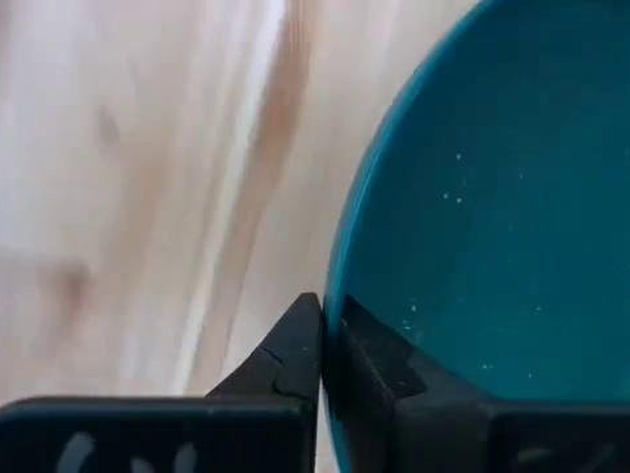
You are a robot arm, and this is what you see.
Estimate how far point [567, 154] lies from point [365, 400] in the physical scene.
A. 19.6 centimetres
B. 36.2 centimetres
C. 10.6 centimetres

C.

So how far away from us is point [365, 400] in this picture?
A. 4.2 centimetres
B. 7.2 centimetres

B.

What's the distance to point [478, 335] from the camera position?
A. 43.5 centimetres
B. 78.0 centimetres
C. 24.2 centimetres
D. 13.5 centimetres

D.

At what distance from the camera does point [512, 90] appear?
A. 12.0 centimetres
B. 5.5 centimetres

A.

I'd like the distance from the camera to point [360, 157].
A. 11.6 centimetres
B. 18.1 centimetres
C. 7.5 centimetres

B.

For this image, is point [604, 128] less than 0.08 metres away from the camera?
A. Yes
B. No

B.

